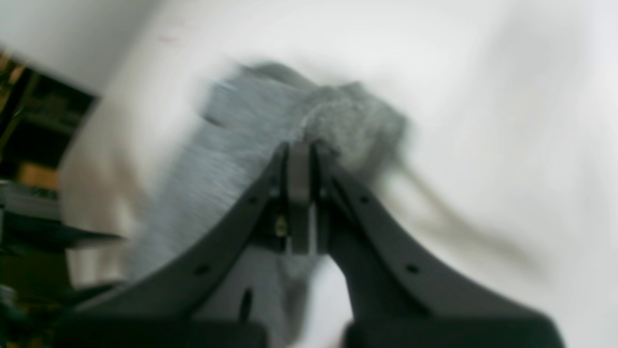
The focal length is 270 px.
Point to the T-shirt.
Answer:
[251, 131]

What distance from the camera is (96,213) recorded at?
1.395 feet

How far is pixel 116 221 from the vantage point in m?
0.383

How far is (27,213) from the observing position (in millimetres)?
703

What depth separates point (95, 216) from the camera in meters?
0.424
